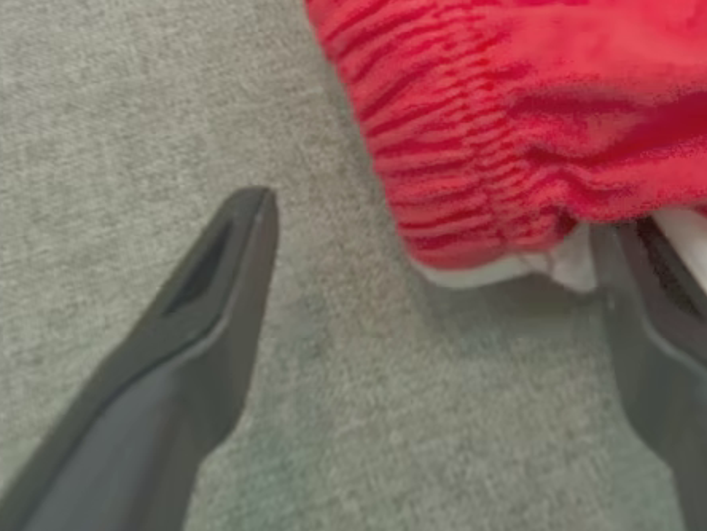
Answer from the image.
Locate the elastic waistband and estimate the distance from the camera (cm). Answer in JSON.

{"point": [413, 40], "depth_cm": 9.6}

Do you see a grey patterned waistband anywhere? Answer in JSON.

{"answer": false}

